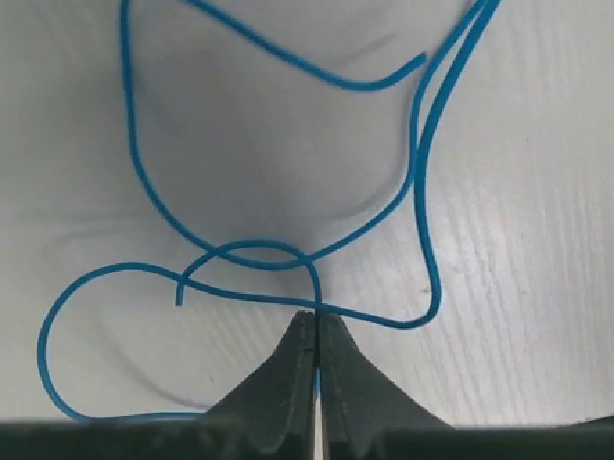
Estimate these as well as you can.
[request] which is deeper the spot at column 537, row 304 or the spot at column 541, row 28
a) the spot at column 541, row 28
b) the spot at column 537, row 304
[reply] b
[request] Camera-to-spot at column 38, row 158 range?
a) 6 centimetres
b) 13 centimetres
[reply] b
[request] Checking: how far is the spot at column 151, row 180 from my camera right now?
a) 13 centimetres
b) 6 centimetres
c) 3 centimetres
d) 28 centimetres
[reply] a
